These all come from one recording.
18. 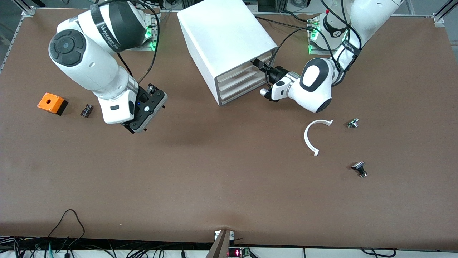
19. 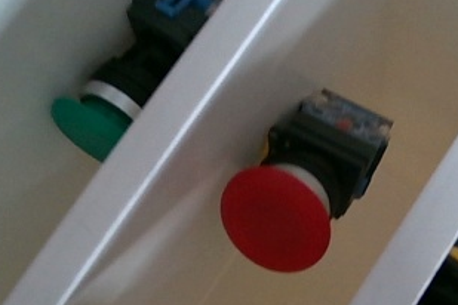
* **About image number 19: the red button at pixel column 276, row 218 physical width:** 3.9cm
